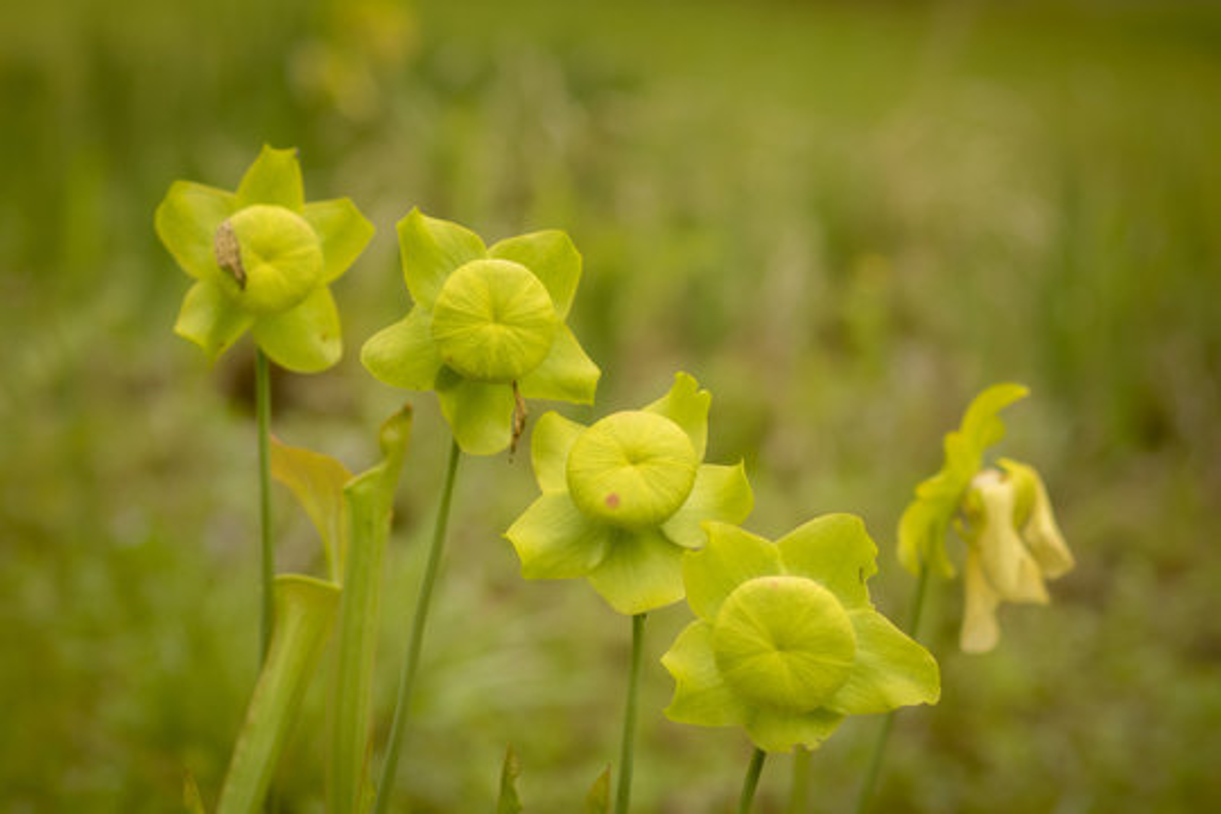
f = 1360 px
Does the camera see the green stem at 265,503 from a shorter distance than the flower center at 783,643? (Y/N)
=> N.
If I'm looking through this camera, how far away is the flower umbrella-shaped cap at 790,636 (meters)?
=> 0.331
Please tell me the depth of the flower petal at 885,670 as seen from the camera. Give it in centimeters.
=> 34.5
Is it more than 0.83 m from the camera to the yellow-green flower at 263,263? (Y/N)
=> N.
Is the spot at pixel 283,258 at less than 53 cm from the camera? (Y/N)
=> Y.
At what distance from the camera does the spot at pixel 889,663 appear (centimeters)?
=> 34.5
